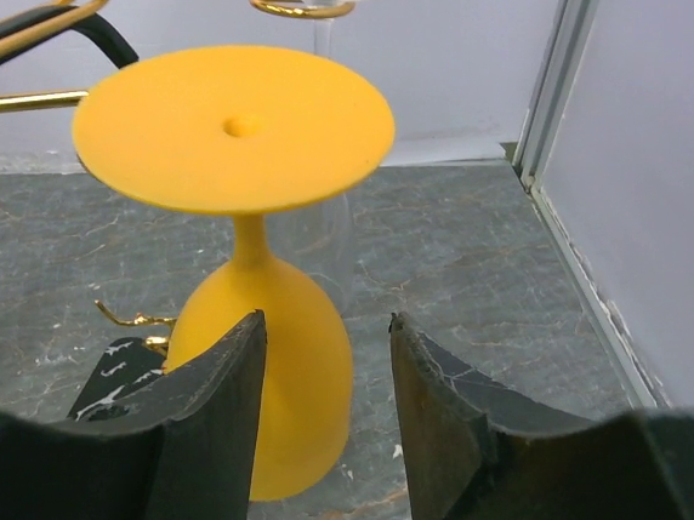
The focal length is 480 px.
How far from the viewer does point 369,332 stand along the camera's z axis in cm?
41.7

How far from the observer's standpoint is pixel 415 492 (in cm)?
10.1

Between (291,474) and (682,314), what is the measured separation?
362 millimetres

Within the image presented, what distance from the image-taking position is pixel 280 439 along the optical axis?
173mm

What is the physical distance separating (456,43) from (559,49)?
11.5 cm

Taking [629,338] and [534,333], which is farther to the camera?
[629,338]

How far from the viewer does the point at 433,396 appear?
8.4cm

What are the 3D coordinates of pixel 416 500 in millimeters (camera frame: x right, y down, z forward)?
(15, 52, 101)

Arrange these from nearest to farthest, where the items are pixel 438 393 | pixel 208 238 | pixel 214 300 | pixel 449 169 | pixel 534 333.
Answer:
pixel 438 393 → pixel 214 300 → pixel 534 333 → pixel 208 238 → pixel 449 169

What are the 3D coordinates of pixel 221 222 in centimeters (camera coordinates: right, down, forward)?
(-14.2, -4.2, 53.4)

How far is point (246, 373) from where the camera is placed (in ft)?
0.351

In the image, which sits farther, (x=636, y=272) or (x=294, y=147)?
(x=636, y=272)

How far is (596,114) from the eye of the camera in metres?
0.511

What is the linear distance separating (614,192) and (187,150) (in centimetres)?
48.9

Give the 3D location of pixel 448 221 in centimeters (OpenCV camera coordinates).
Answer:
(11.3, -4.3, 53.4)

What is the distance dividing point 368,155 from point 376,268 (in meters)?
0.370

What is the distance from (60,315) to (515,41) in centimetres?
56.7

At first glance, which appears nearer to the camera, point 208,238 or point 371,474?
point 371,474

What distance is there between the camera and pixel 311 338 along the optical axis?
0.169 meters

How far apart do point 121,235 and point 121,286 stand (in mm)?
82

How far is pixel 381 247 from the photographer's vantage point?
0.501 meters

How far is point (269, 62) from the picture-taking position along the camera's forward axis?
132mm

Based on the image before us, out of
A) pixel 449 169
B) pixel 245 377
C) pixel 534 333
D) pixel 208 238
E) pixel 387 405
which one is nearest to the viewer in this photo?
pixel 245 377
